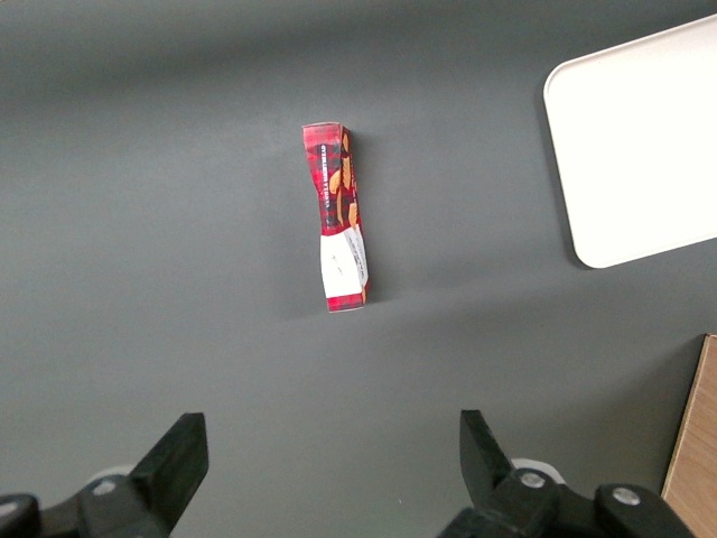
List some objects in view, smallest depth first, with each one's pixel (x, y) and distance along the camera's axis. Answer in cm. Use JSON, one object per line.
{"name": "red snack package", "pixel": [343, 259], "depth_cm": 48.5}
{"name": "white tray", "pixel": [633, 126], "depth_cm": 54.5}

